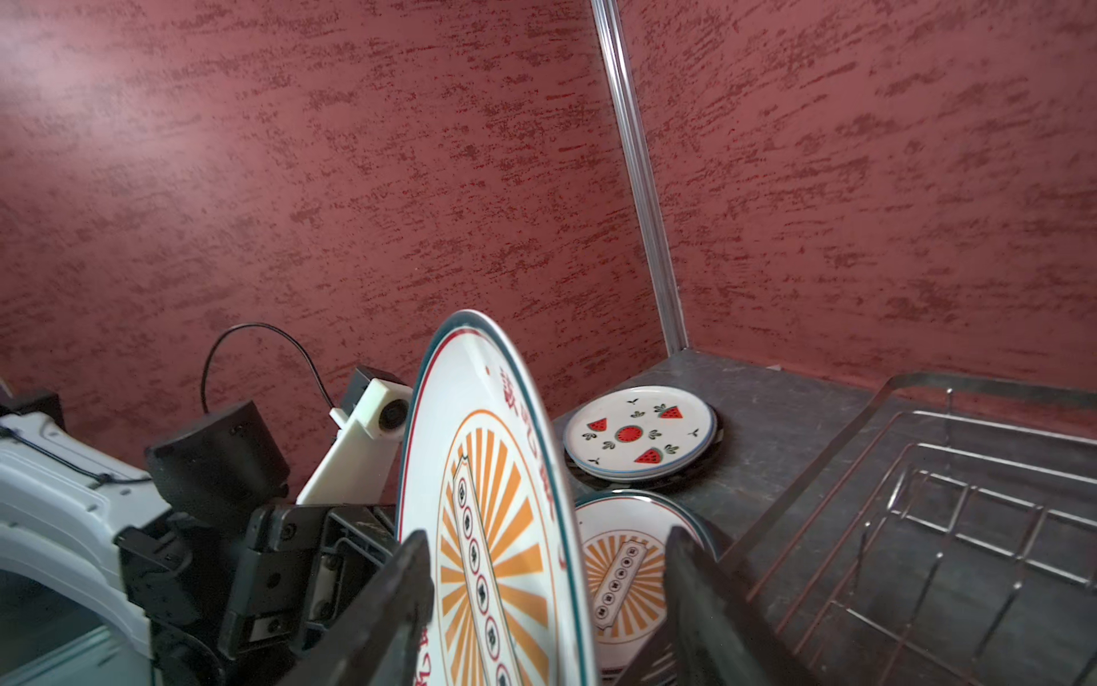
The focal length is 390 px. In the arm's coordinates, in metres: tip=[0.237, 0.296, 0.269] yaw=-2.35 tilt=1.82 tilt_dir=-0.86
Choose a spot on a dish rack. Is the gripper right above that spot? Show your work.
Dish rack: pixel (931, 577)
Where the gripper would land: (545, 577)
Gap right in the picture ~ 0.239 m
Gap up in the picture ~ 0.170 m
Picture right, in the arm's axes = (cos(yaw), sin(yaw)) = (cos(-2.35), sin(-2.35)) = (-0.703, -0.711)
Picture up, in the arm's axes = (-sin(yaw), cos(yaw)) = (0.711, -0.703)
Move = gap right * picture right + gap up * picture up = 0.239 * (-0.703, -0.711) + 0.170 * (0.711, -0.703) = (-0.047, -0.289) m
Target = tip + move = (0.237, 0.296) + (-0.047, -0.289) = (0.190, 0.007) m
Distance to move = sqrt((-0.047)**2 + (-0.289)**2) = 0.293 m
Lined up (within 0.02 m)? 0.293 >= 0.02, so no
